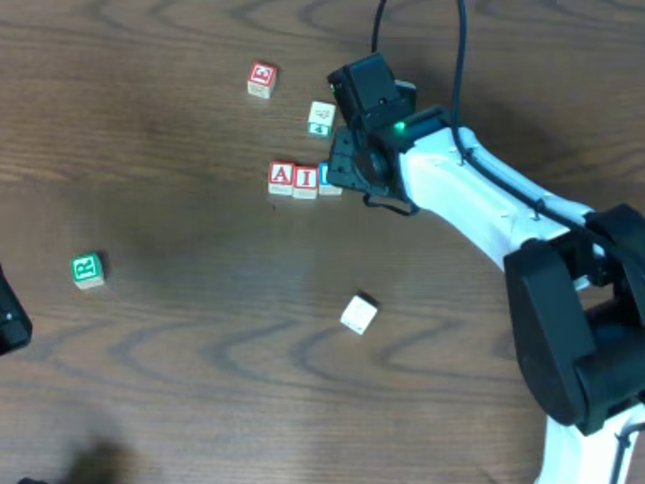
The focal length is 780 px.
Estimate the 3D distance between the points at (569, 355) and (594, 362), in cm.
2.2
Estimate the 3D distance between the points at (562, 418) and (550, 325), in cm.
7.5
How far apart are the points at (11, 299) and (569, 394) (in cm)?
34.7
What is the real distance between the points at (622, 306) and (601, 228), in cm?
6.2
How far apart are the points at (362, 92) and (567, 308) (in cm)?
31.2
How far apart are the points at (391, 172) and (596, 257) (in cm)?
20.7
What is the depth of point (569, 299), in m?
0.486
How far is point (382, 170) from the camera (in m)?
0.674
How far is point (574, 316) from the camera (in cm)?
48.8
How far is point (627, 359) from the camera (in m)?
0.498
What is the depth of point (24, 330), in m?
0.460
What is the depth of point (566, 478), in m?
0.610
